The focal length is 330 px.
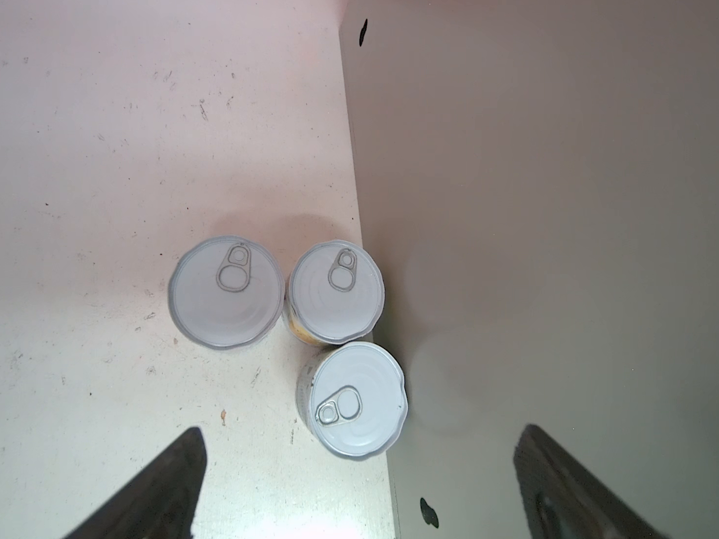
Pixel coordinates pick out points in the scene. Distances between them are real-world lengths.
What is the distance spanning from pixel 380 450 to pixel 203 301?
0.15m

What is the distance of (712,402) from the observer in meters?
0.09

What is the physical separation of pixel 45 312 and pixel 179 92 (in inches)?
8.22

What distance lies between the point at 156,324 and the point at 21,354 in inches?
3.21

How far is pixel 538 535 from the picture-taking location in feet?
0.28

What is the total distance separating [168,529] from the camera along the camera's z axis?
8.1cm

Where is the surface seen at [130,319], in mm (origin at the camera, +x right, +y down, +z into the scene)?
(-177, 36, 254)

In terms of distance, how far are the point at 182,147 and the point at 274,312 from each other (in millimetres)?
181

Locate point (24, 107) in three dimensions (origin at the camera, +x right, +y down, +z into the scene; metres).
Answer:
(-0.274, -0.124, 0.265)

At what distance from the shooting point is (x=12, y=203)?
247mm

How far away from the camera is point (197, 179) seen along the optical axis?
0.30 metres

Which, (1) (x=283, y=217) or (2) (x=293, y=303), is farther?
(1) (x=283, y=217)

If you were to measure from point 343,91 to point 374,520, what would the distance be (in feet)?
1.31

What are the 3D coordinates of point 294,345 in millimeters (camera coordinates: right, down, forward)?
(-57, 62, 288)

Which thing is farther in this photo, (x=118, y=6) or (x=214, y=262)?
(x=118, y=6)

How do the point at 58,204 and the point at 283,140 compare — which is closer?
the point at 58,204

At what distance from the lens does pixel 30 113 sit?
0.869 feet

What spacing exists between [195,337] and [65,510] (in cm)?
13.8

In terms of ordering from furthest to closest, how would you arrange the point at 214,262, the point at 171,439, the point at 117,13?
the point at 117,13
the point at 171,439
the point at 214,262

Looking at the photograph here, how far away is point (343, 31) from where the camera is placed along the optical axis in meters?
0.38

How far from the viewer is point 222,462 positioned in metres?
0.25

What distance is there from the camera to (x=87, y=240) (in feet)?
0.84

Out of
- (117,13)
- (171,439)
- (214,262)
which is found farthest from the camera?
(117,13)
